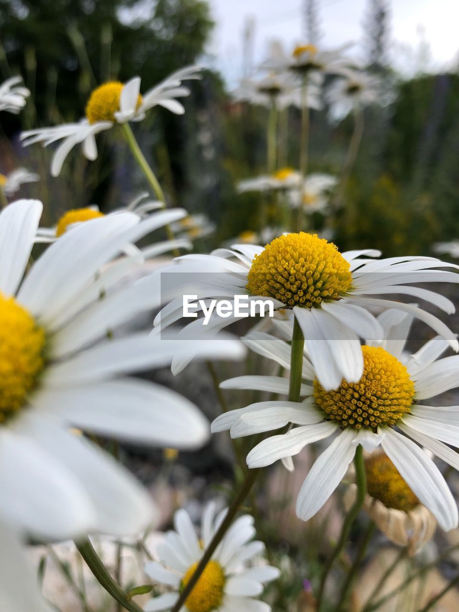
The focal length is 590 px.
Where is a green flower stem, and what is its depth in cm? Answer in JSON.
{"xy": [303, 148], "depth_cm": 26.1}
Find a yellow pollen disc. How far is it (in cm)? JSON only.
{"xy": [300, 271], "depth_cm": 11.3}
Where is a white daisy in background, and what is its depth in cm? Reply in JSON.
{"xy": [111, 114], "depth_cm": 17.1}
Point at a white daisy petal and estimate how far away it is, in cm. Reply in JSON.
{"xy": [325, 475], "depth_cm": 10.4}
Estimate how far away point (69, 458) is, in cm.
7.1
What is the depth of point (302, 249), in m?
0.117
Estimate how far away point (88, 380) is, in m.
0.078
